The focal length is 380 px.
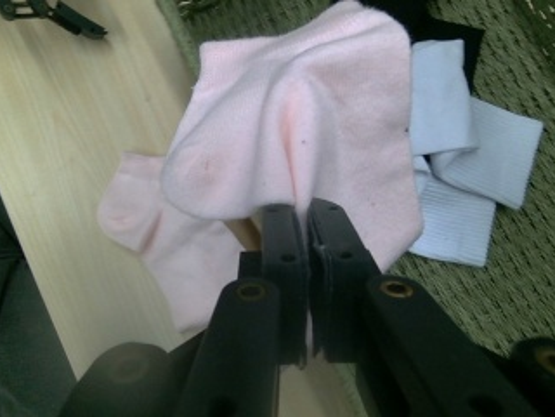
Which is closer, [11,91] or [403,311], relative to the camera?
[403,311]

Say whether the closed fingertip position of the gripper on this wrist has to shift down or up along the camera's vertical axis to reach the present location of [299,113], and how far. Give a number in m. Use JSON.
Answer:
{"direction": "up", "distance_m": 0.038}

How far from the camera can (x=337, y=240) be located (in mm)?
88

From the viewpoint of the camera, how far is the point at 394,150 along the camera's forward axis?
0.152m

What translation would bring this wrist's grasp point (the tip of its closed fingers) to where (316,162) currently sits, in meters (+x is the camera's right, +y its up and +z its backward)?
(0.007, 0.022, -0.014)

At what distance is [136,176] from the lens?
302 mm

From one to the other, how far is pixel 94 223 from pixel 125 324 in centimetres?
8.5

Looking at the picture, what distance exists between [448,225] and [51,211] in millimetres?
311

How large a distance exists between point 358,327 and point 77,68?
33.0cm

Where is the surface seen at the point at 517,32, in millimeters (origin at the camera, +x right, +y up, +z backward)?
(184, 135, -292)

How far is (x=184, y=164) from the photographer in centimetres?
14.1

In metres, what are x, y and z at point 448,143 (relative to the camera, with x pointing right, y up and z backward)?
(0.115, 0.044, -0.257)

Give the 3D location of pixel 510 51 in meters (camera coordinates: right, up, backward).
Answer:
(0.179, 0.120, -0.292)

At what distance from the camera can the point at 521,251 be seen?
282mm

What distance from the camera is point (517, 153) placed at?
0.275 metres

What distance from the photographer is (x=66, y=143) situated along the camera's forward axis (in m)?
0.308

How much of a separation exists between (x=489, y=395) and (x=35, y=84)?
14.81 inches

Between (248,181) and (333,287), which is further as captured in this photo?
(248,181)

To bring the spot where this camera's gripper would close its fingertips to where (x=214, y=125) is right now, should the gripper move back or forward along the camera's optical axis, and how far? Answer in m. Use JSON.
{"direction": "forward", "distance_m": 0.030}

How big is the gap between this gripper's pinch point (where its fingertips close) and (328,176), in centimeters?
3.4

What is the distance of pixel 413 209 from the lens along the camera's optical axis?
15.5 cm

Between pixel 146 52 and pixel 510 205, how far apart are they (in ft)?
1.001

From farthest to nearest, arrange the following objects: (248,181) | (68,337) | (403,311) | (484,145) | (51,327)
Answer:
(51,327) > (68,337) > (484,145) > (248,181) > (403,311)

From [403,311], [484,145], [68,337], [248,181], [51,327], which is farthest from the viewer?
[51,327]

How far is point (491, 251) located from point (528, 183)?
0.058 metres

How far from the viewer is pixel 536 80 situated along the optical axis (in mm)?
289

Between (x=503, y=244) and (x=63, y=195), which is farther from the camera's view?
(x=63, y=195)
